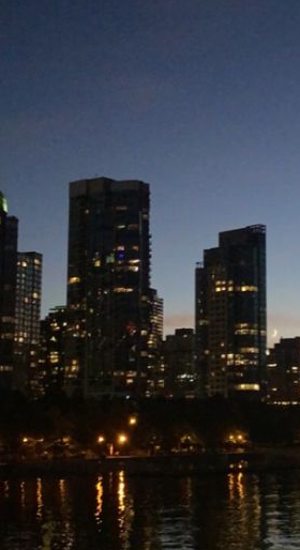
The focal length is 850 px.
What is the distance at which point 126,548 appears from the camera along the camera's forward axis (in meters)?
55.7

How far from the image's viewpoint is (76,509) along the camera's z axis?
77763mm

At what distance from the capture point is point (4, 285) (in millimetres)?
26128

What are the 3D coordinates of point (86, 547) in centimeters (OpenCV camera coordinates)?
(-422, 1825, 5683)

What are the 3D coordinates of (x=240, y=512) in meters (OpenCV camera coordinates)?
(7.89, 20.67, 72.96)

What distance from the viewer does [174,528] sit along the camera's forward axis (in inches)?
2523

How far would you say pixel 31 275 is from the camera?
37473mm

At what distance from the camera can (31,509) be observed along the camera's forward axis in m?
77.4

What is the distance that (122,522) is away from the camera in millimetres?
67469

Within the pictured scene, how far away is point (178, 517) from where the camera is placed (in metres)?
71.1

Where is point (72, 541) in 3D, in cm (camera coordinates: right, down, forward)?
(-533, 1854, 5895)

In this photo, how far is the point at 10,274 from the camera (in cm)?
2739
